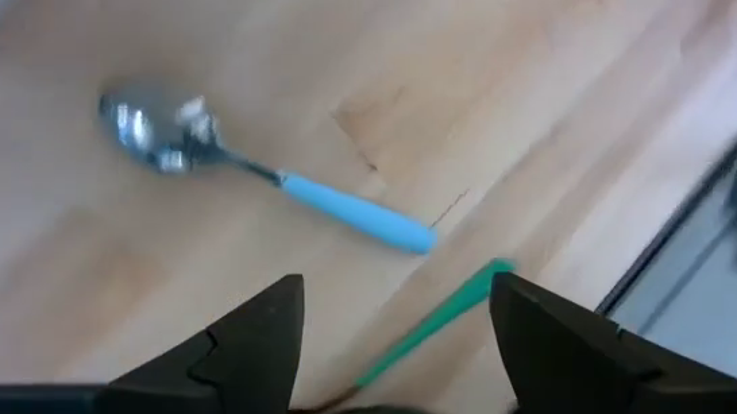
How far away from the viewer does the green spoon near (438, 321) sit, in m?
0.239 m.
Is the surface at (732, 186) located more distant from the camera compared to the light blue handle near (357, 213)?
Yes.
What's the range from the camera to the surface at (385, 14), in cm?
18.6 cm.
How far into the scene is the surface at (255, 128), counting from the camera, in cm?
17.3 cm.
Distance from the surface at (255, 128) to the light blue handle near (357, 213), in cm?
5.6 cm.
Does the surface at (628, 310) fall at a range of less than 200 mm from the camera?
No.
